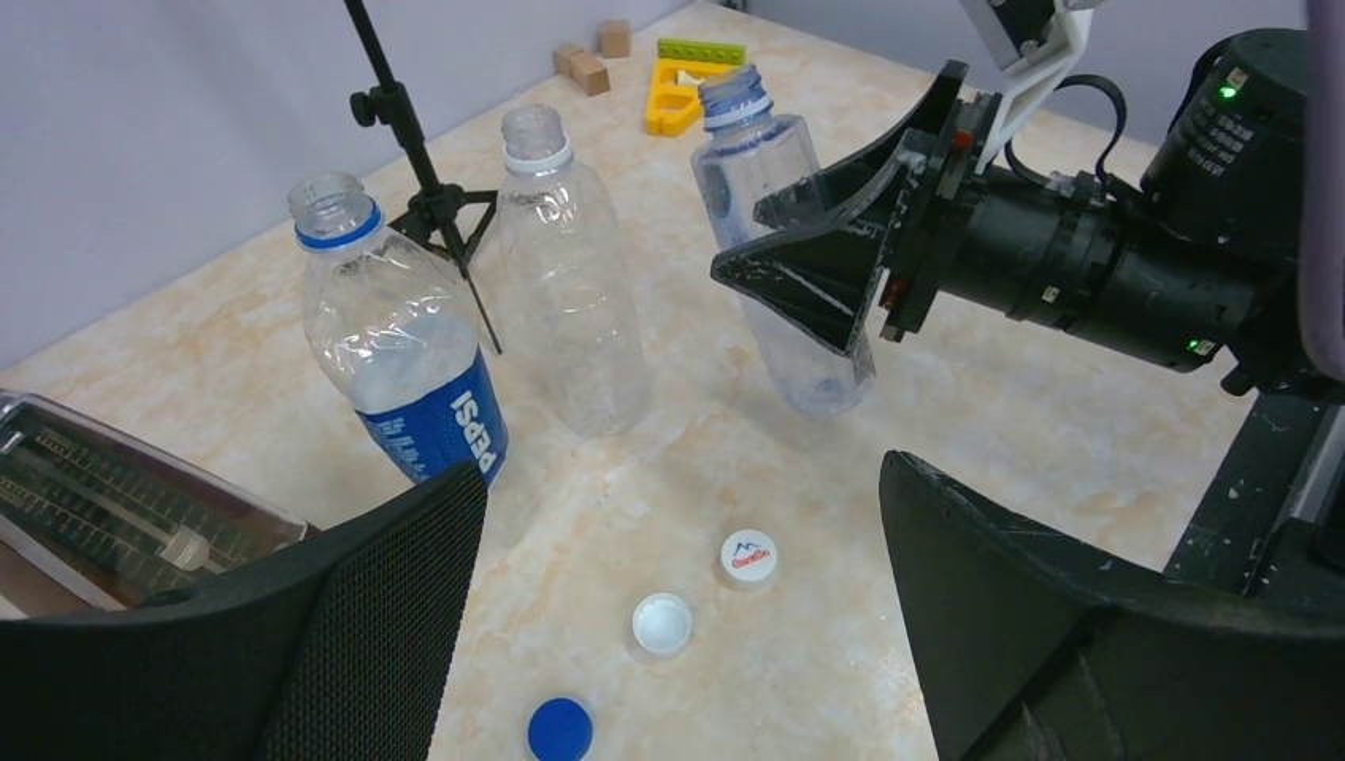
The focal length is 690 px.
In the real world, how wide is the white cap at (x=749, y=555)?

About 1.2in.

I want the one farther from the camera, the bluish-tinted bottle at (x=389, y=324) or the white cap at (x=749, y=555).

The white cap.

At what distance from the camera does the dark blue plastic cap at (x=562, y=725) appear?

About 13.0in.

